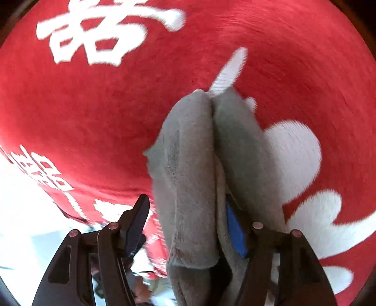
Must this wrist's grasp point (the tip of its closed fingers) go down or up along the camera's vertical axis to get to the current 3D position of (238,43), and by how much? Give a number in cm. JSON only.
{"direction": "up", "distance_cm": 12.8}

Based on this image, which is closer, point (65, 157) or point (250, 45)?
point (250, 45)

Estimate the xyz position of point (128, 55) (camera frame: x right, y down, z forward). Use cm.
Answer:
(-7.2, -13.4, 13.8)

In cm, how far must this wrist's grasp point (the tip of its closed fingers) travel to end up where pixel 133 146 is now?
20.3

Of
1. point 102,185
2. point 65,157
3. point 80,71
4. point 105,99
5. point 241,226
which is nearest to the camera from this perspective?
point 241,226

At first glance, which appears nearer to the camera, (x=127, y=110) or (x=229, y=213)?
(x=229, y=213)

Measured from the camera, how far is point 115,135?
251mm

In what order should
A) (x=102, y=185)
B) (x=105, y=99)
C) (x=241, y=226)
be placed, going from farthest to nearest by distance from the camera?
(x=102, y=185) → (x=105, y=99) → (x=241, y=226)

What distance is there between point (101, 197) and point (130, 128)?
15.08 inches

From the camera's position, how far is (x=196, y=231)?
0.280ft

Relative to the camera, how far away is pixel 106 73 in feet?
0.48

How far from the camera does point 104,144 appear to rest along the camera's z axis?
0.26 m

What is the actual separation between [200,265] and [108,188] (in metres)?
0.42

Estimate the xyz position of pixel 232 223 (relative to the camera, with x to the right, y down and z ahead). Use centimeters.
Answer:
(3.1, 4.0, 8.3)

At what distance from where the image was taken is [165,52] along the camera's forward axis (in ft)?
0.48

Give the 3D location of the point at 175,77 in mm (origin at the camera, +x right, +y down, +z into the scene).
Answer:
(-12, -101, 156)

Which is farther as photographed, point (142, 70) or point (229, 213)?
point (142, 70)

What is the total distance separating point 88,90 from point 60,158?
0.23 metres

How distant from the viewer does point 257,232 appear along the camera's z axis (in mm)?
66

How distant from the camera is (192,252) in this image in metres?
0.08

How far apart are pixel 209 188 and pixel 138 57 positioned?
0.18m

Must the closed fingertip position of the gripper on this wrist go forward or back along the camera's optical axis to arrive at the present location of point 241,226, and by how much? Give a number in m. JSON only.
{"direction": "back", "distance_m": 0.056}

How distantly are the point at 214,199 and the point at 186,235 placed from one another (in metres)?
0.03

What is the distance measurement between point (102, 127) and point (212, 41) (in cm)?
21.8

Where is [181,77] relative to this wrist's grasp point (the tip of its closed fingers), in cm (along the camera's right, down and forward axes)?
(-0.5, -13.2, 1.8)

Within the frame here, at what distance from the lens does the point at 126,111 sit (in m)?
0.22

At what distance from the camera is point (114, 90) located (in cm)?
17.5
